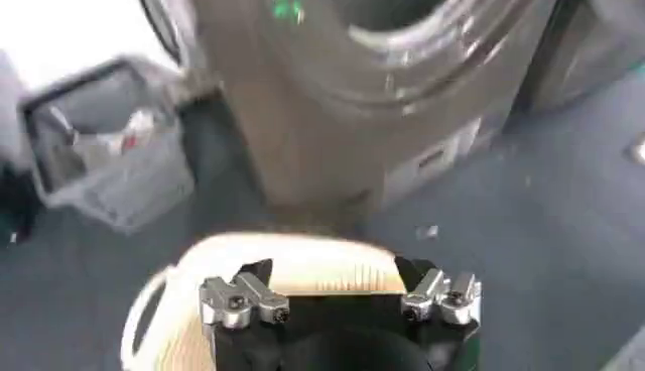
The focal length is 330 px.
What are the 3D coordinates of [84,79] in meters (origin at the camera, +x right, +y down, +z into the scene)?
(-0.587, -0.272, 0.810)

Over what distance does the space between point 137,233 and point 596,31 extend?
115.2cm

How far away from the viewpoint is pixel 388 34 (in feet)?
1.705

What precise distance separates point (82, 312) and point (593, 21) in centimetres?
124.7

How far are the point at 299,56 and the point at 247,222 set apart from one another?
0.471m

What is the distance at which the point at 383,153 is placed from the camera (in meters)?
0.624

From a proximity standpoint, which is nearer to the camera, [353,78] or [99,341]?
[353,78]

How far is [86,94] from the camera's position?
0.826m

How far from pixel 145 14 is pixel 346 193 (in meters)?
0.680

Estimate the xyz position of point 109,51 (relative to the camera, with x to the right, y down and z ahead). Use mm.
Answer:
(-536, -345, 826)

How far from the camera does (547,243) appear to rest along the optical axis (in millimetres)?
685

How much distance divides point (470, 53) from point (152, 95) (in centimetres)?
67.2

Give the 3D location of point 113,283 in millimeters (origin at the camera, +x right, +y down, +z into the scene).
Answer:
(-457, 205, 719)

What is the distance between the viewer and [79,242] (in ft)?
2.580

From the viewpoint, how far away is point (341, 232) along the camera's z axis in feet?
2.424

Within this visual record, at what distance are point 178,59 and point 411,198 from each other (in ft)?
2.435

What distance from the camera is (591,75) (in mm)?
877

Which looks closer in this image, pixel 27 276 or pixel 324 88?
pixel 324 88

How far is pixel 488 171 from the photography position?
31.94 inches

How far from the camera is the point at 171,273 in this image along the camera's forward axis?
0.481 meters

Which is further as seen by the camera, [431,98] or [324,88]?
[431,98]
